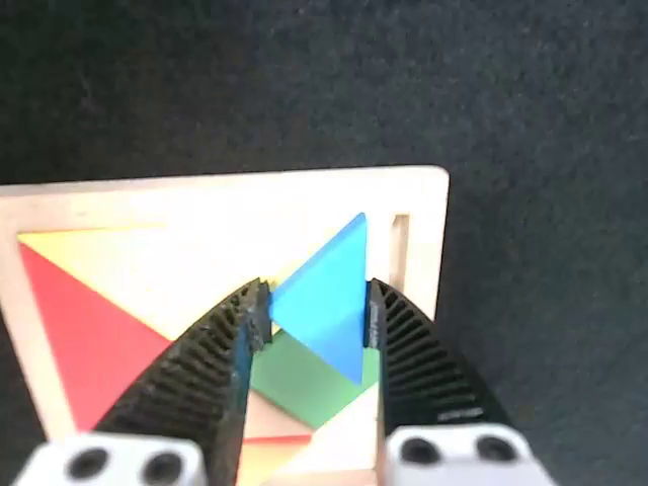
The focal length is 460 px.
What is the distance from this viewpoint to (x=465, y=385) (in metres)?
0.091

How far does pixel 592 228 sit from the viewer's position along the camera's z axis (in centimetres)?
15.1

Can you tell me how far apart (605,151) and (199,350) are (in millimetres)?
131

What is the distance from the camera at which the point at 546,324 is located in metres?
0.161

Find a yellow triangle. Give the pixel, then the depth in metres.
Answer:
[142, 265], 0.130 metres

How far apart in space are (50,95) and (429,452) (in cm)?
11.7

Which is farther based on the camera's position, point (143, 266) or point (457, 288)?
point (457, 288)

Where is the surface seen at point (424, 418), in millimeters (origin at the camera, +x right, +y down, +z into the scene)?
(19, 33, 84)

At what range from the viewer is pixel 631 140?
0.140m

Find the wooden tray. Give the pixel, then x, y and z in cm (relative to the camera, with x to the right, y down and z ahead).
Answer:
(433, 243), at (3.4, 0.2, 13.6)

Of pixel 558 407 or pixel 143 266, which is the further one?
pixel 558 407

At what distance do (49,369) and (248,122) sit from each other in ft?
0.317

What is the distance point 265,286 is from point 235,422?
44 mm

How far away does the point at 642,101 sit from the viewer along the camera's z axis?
0.136 m

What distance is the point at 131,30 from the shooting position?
111mm

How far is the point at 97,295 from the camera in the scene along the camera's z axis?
0.432 feet

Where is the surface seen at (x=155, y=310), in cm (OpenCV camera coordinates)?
(-4.8, 2.2, 13.6)

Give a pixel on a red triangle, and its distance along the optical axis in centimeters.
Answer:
(81, 334), 13.6 centimeters

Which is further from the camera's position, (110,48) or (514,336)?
(514,336)

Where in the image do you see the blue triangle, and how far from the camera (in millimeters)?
(324, 294), 123 millimeters

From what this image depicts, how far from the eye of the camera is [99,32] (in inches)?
4.37
